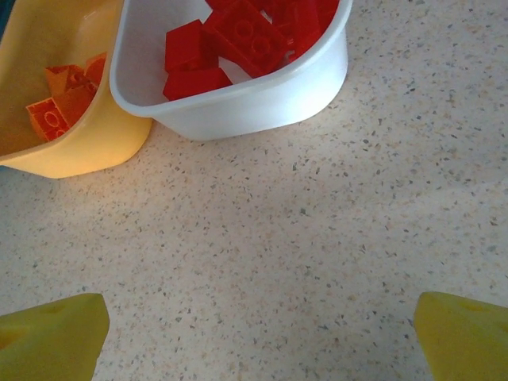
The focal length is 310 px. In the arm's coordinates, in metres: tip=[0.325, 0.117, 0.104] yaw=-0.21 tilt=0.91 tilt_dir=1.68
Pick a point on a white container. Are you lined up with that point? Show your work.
White container: pixel (284, 97)
Where the gripper would land if lowered vertically: (324, 313)
Error right in the picture ≈ -0.002 m
Error up in the picture ≈ 0.113 m
Picture right, in the arm's axes = (cos(yaw), sin(yaw)) = (cos(-0.21), sin(-0.21)) = (0.978, -0.208)
Picture up, in the arm's axes = (-sin(yaw), cos(yaw)) = (0.208, 0.978)
Move = error right × picture right + error up × picture up = -0.002 × (0.978, -0.208) + 0.113 × (0.208, 0.978) = (0.022, 0.111) m
Target = tip + move = (0.325, 0.117) + (0.022, 0.111) = (0.347, 0.228) m
Length of the move = √(0.022² + 0.111²) = 0.113 m
Lined up (within 0.02 m)? 0.113 ≥ 0.02, so no
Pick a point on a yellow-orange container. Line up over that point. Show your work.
Yellow-orange container: pixel (48, 32)
Where the gripper would land if lowered vertically: (324, 313)
Error right in the picture ≈ -0.270 m
Error up in the picture ≈ 0.297 m
Picture right, in the arm's axes = (cos(yaw), sin(yaw)) = (cos(-0.21), sin(-0.21)) = (0.978, -0.208)
Picture up, in the arm's axes = (-sin(yaw), cos(yaw)) = (0.208, 0.978)
Move = error right × picture right + error up × picture up = -0.270 × (0.978, -0.208) + 0.297 × (0.208, 0.978) = (-0.202, 0.347) m
Target = tip + move = (0.325, 0.117) + (-0.202, 0.347) = (0.123, 0.464) m
Length of the move = √((-0.202)² + 0.347²) = 0.402 m
Lined up before the move (within 0.02 m)? 0.402 ≥ 0.02, so no
